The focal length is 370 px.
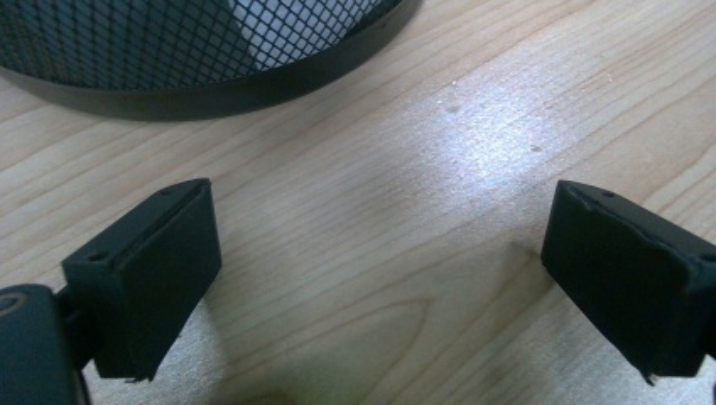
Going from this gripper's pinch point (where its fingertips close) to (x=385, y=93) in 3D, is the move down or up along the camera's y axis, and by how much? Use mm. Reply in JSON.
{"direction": "up", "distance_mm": 41}

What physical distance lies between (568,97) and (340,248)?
8.8 centimetres

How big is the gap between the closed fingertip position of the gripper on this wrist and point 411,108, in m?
0.04

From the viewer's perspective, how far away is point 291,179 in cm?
10.4

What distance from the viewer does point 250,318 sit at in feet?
0.29

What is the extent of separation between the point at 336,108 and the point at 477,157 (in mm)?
45

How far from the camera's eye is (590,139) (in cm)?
11.1

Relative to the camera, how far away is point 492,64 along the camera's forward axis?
0.12 meters

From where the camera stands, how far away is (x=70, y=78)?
0.318ft

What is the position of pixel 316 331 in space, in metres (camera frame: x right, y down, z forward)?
(-0.010, 0.031, 0.088)

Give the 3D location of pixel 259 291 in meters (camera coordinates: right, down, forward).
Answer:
(-0.024, 0.022, 0.091)

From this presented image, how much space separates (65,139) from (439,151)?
0.11 meters

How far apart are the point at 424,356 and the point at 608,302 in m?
0.04

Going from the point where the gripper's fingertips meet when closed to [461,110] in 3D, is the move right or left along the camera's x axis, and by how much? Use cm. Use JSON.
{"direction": "right", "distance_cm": 2.2}

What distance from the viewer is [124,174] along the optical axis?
10.4 centimetres

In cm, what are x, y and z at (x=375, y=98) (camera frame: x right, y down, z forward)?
(0.6, -3.3, 11.5)

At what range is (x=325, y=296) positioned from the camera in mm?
91

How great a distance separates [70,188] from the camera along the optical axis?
0.10m

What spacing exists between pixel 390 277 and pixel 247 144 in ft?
0.19

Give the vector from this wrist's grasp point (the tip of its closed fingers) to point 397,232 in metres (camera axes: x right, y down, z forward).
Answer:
(0.000, 0.001, -0.014)

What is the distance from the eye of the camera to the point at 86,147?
0.11 meters

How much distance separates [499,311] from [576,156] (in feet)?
0.18

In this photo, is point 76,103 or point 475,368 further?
point 76,103

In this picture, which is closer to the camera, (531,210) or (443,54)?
(531,210)

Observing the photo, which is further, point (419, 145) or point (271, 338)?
point (419, 145)
